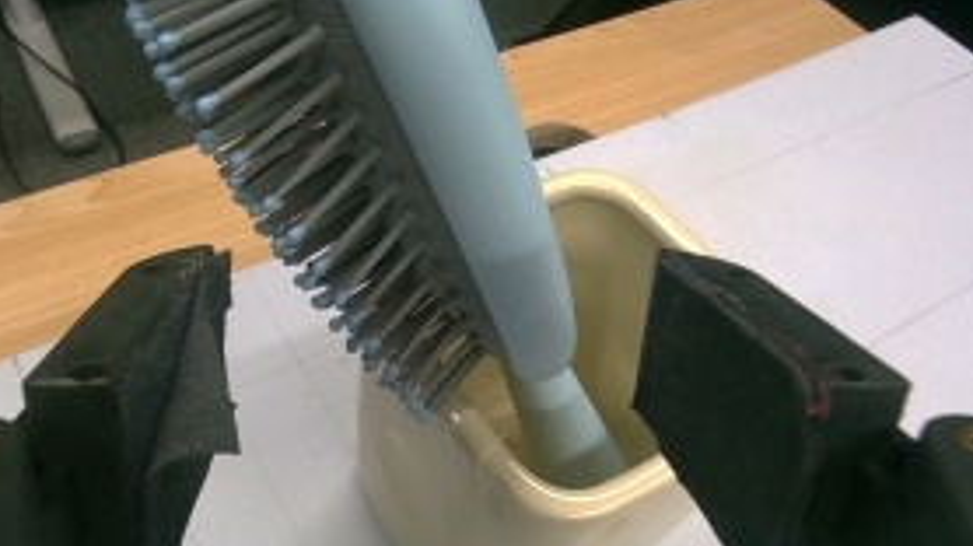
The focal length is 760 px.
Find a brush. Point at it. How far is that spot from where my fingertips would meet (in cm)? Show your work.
Where the fingertips would meet: at (429, 321), depth: about 10.8 cm
Brush: at (316, 36), depth: about 9.3 cm
Ahead = object depth - fingertip depth = 9.3 - 10.8 = -1.5 cm
Right of the fingertips: about -1.4 cm
Down from the fingertips: about -3.4 cm
Total distance = sqrt(ahead^2 + right^2 + down^2) = sqrt((-1.5)^2 + (-1.4)^2 + (-3.4)^2) = 4.0 cm
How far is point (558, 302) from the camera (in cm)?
12.5
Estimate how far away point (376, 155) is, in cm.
10.2
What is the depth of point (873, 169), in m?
0.375
